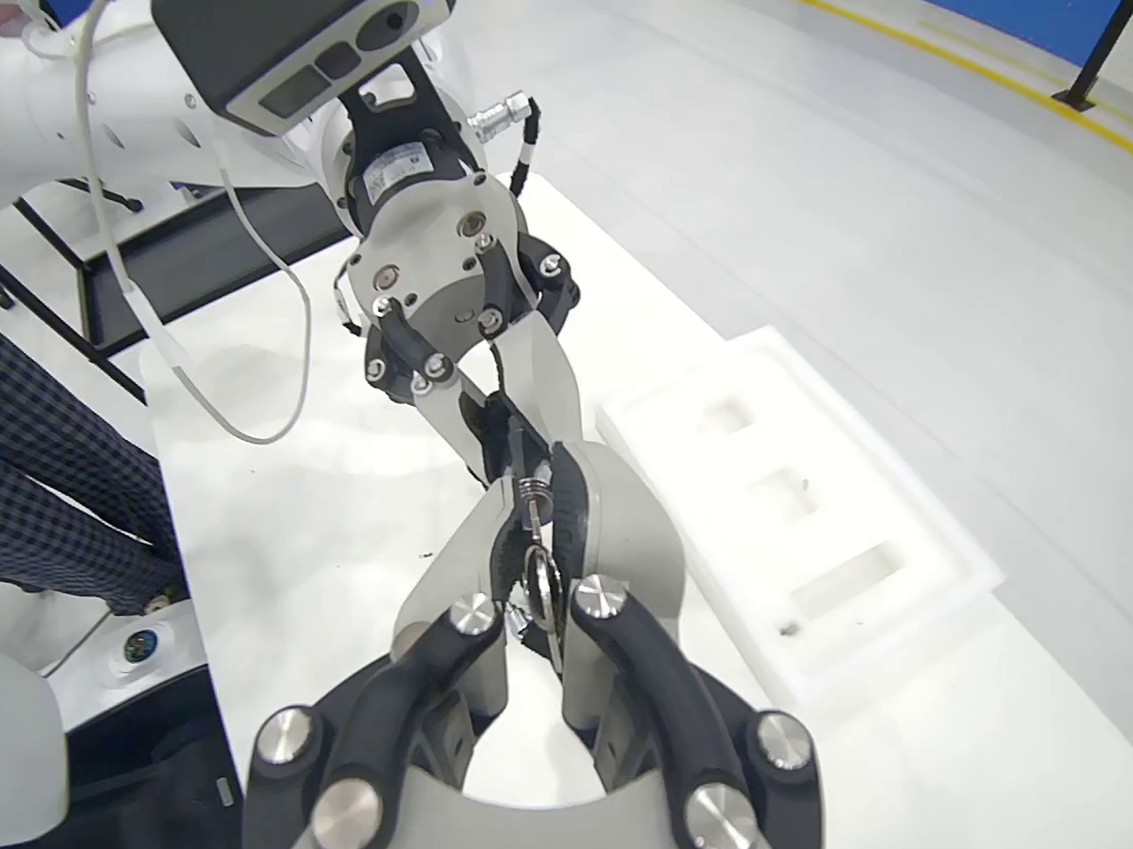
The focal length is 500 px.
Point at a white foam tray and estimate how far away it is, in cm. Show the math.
Location: (821, 553)
Opposite edges: (709, 360), (892, 647)
Size in the image = √((892 − 709)² + (647 − 360)²) = 340 px
Physical size ≈ 29.5 cm
Depth = focal length × physical size ÷ size in the image = 500 × 29.5 ÷ 340 = 43.4 cm
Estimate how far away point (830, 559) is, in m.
0.397
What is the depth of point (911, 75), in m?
1.931
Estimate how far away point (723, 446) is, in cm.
45.1
